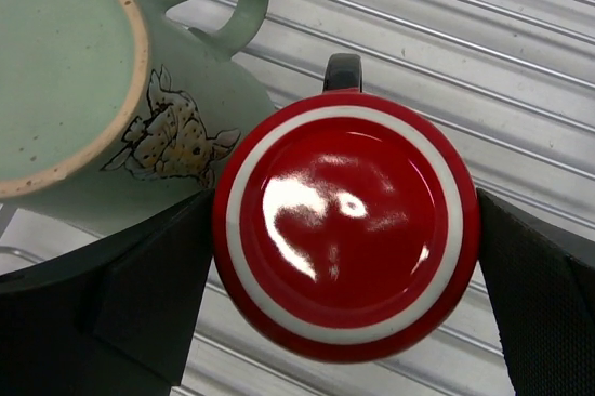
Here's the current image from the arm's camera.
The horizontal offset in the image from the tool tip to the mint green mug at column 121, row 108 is 0.06 m left.
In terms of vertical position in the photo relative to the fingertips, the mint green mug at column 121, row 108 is further up.
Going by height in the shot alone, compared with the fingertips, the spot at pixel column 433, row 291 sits lower.
